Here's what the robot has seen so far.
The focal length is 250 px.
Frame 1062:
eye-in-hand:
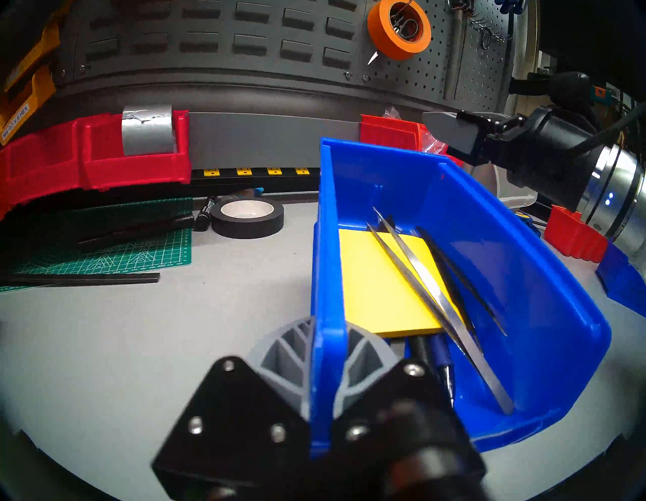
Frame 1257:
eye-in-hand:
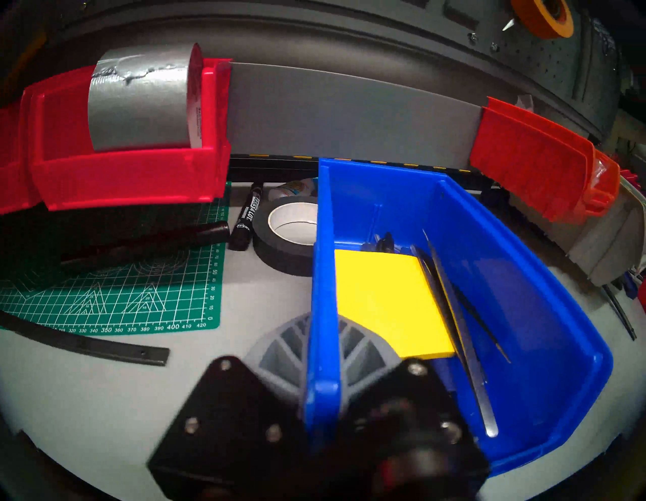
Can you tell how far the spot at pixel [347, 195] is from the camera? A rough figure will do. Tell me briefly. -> Close to 206mm.
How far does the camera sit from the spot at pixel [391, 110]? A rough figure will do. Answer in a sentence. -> That's 243mm.
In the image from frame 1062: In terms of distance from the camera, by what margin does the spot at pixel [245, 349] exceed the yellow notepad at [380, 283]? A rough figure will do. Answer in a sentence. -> The spot at pixel [245, 349] is farther by 31mm.
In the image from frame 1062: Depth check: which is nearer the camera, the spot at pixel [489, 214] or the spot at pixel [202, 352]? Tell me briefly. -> The spot at pixel [489, 214], it seems.
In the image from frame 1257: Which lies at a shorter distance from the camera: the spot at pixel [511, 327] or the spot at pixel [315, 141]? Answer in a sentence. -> It's the spot at pixel [511, 327].
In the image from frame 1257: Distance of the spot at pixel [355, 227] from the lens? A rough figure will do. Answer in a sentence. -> It's about 219mm away.
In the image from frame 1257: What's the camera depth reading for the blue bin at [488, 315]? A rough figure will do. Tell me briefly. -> 127mm.
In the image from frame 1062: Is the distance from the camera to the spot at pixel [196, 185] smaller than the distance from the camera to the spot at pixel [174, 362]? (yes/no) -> No
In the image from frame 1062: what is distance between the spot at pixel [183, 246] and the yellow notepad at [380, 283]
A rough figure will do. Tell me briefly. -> Around 265mm.
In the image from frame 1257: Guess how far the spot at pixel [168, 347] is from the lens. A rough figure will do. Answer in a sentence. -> It's 152mm away.
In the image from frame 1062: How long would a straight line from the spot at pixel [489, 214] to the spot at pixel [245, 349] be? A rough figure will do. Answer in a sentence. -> They're about 195mm apart.
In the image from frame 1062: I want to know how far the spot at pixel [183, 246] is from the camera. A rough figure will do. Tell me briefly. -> Depth: 304mm.
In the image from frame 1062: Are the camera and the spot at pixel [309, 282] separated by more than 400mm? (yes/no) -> No
